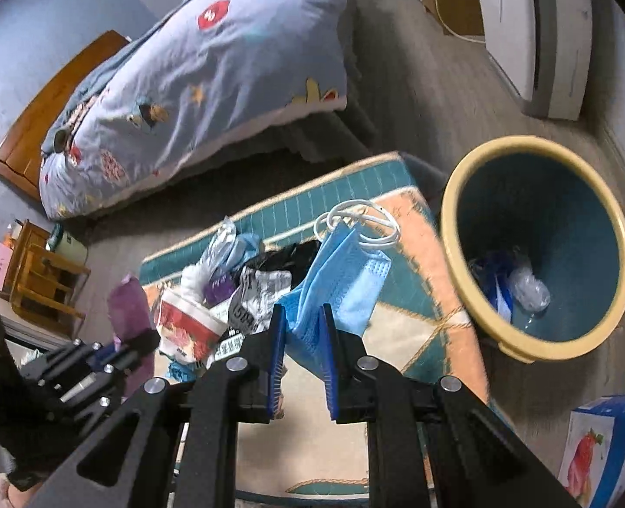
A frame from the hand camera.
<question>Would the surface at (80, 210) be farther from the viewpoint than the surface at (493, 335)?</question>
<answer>yep</answer>
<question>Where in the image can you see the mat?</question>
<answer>(419, 330)</answer>
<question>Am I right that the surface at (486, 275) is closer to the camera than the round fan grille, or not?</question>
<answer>round fan grille not found</answer>
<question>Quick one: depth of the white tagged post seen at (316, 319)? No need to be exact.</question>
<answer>no white tagged post visible</answer>
